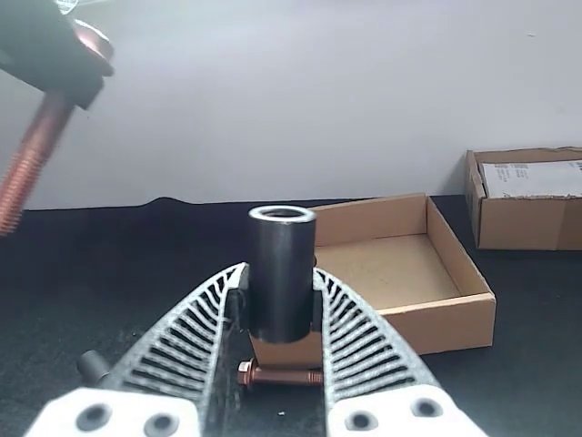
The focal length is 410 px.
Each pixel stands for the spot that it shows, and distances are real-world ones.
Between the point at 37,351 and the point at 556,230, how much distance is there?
428 mm

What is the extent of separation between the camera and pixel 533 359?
0.846 feet

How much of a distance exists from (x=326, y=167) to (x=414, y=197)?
12.2 cm

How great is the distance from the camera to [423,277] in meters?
0.33

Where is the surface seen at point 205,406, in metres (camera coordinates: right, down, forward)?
(-0.016, 0.037, 0.079)

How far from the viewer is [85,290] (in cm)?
39.9

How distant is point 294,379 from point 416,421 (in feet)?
0.67

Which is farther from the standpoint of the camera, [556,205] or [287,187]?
[287,187]

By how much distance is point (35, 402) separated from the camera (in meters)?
0.29

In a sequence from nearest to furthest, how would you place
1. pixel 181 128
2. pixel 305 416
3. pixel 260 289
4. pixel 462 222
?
pixel 260 289 → pixel 305 416 → pixel 462 222 → pixel 181 128

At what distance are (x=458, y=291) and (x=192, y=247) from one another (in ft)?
0.86

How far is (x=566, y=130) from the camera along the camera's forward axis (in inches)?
15.54

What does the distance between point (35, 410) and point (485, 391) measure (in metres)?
0.29

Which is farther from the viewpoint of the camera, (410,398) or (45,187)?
(45,187)

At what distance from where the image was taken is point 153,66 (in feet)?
1.49

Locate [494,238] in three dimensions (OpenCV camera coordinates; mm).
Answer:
(173, 22, 347)

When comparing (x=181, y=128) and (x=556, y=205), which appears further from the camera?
(x=181, y=128)

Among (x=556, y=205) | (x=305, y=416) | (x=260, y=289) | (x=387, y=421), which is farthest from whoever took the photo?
(x=556, y=205)

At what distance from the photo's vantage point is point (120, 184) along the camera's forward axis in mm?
542

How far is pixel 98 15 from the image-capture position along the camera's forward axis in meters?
0.44

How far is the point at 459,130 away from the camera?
0.41 m

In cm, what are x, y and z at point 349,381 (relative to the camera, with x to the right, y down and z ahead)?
(1.3, 3.5, 8.5)

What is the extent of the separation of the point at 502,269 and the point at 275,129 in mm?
263
